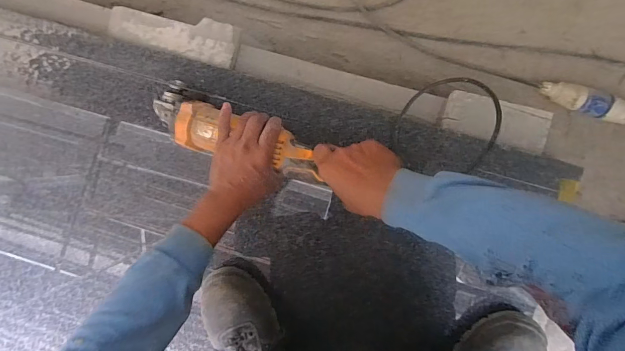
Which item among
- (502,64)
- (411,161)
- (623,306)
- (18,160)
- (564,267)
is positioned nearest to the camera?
(623,306)

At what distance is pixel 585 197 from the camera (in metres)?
0.74

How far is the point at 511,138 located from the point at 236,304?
20.51 inches

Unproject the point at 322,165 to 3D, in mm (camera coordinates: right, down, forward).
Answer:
(13, -13, 435)

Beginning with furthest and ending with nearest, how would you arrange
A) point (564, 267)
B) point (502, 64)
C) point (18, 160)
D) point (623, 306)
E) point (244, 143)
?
1. point (502, 64)
2. point (18, 160)
3. point (244, 143)
4. point (564, 267)
5. point (623, 306)

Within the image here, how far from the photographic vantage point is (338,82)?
628 millimetres

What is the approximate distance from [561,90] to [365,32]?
41.1cm

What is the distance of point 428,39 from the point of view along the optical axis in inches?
29.22

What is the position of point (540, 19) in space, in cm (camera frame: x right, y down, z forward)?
(46.8, -32.1, 72.1)

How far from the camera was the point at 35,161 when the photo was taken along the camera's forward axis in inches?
25.66

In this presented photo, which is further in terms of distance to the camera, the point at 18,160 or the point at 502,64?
the point at 502,64

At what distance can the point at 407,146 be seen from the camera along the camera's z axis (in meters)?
0.58

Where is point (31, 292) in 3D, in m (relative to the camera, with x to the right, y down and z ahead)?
(-0.534, 0.223, 0.668)

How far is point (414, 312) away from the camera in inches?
23.79

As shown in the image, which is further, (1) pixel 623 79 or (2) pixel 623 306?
(1) pixel 623 79

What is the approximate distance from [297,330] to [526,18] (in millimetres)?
768

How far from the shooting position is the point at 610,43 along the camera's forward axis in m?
0.71

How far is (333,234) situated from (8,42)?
0.69 m

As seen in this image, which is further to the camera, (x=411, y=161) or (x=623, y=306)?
(x=411, y=161)

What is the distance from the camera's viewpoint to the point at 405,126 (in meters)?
0.58

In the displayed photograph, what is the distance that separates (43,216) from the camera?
2.168ft

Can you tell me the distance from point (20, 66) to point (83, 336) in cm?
56.6

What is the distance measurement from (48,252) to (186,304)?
1.473 feet
